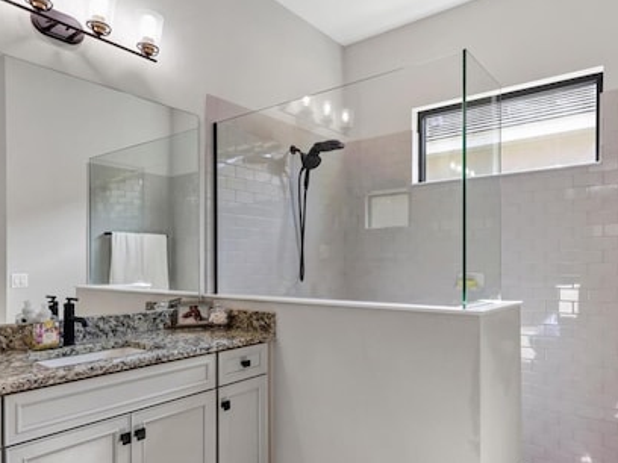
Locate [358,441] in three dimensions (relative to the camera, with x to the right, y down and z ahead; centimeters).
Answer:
(21, 90, 196)

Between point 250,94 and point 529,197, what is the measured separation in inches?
72.6

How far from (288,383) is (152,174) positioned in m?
1.29

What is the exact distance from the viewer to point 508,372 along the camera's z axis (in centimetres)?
190

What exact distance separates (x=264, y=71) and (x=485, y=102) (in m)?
1.50

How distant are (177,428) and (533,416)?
2118mm

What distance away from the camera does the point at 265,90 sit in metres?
3.17

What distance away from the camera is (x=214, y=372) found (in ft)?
6.53

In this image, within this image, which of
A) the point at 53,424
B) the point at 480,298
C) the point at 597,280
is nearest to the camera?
the point at 53,424

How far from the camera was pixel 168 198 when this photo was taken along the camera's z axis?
8.60ft

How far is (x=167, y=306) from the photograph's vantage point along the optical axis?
2513 mm

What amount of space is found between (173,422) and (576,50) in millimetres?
2896

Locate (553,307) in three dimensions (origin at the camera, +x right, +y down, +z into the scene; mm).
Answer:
(1457, 457, 2711)

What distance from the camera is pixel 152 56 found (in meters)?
2.48

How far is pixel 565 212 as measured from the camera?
8.80 ft

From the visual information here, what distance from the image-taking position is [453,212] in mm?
2330

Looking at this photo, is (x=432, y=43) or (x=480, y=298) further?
(x=432, y=43)

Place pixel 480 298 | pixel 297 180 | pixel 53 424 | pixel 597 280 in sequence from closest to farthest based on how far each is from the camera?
pixel 53 424
pixel 480 298
pixel 597 280
pixel 297 180

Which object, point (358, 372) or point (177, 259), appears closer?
point (358, 372)

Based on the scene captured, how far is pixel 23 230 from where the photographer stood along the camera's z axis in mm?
2004

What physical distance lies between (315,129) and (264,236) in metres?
0.80

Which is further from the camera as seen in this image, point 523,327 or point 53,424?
point 523,327

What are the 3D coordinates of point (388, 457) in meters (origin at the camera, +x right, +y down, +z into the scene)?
(0.33, 0.93, 1.87)
